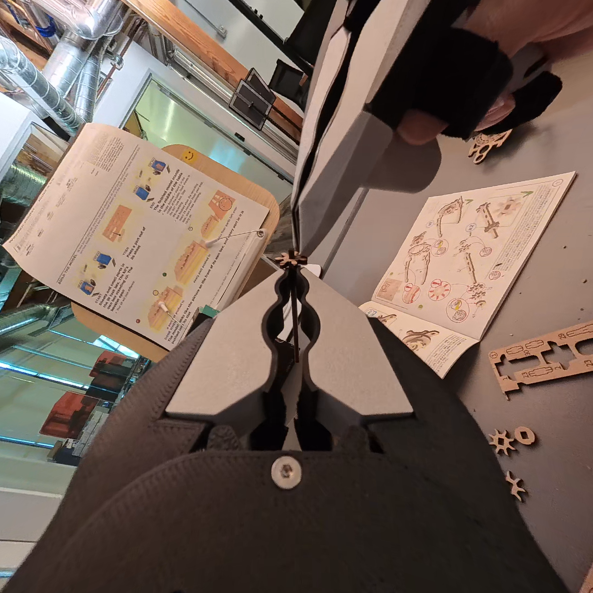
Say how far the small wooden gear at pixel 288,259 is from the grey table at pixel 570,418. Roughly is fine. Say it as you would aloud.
Eighteen centimetres

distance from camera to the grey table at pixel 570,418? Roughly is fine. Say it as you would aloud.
Fifteen centimetres

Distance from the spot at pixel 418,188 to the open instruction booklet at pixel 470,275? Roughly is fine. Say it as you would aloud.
Sixteen centimetres

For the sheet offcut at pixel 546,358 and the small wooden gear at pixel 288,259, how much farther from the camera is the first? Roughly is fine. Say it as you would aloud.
Four centimetres

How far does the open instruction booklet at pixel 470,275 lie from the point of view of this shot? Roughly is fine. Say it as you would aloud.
Twenty-four centimetres

